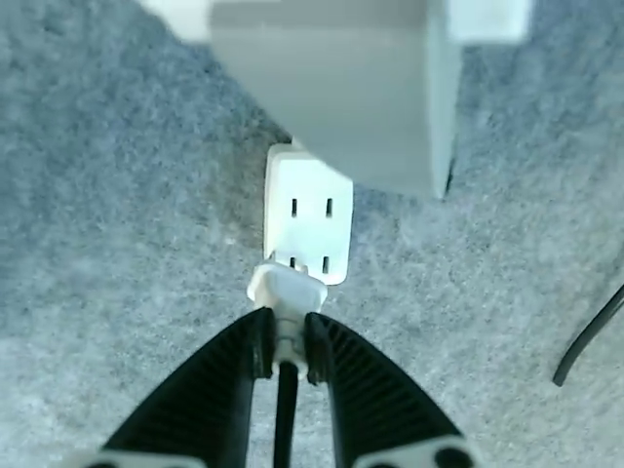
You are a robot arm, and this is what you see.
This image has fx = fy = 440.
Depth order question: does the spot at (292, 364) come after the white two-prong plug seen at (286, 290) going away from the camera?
nope
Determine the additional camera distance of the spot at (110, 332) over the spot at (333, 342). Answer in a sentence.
From the camera, the spot at (110, 332) is more distant than the spot at (333, 342) by 0.080 m.
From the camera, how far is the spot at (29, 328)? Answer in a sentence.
In this image, the depth of the spot at (29, 328) is roughly 0.179 m.
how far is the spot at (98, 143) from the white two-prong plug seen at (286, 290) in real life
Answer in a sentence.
Between the white two-prong plug seen at (286, 290) and the spot at (98, 143), the distance is 0.087 m.
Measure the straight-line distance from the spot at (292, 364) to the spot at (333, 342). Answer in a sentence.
From the spot at (292, 364) to the spot at (333, 342) it is 0.013 m.
